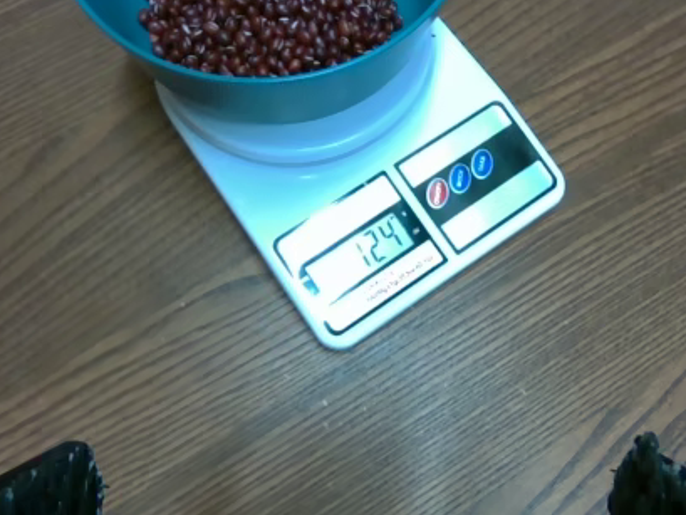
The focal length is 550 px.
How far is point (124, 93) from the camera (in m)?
0.307
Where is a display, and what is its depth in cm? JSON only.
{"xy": [358, 257], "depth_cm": 26.5}
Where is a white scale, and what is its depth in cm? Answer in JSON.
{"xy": [376, 193], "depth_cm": 27.1}
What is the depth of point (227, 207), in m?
0.291
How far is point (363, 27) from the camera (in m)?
0.262
